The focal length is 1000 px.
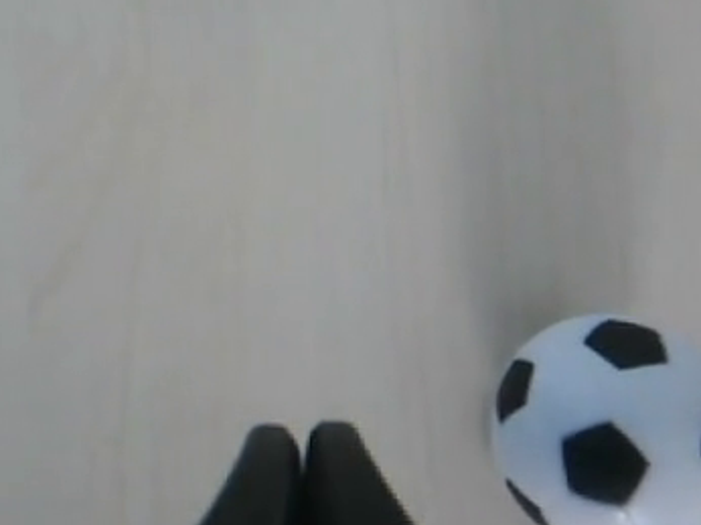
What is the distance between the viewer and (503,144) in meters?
0.166

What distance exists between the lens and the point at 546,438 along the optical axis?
0.141 metres

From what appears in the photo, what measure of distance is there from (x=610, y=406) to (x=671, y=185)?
53 millimetres

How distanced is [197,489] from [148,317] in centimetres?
2.7

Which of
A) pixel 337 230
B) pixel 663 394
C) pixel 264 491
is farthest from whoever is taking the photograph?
pixel 337 230

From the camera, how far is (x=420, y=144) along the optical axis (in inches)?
6.38

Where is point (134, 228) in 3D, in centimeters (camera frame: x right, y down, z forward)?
(-3.3, -0.5, 15.1)

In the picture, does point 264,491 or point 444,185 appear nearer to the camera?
point 264,491

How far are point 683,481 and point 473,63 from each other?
7.2 centimetres

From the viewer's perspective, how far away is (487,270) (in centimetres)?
16.5

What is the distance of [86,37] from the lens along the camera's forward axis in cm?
14.9

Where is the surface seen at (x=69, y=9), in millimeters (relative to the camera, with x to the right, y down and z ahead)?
(-42, -38, 148)

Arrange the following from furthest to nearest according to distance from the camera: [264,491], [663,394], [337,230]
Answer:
[337,230], [663,394], [264,491]

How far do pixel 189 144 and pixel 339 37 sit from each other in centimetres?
3.0

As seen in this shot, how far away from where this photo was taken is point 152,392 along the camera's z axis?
15.2 centimetres

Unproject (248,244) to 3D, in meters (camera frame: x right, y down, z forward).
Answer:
(-0.016, -0.003, 0.155)

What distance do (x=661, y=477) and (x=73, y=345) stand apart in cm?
8.5

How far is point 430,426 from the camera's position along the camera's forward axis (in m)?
0.163

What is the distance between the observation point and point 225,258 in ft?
0.506

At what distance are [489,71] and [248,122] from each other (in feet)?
0.135

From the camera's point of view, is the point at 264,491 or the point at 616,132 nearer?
the point at 264,491

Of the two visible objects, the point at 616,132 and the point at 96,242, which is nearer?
the point at 96,242

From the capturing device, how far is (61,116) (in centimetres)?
14.8
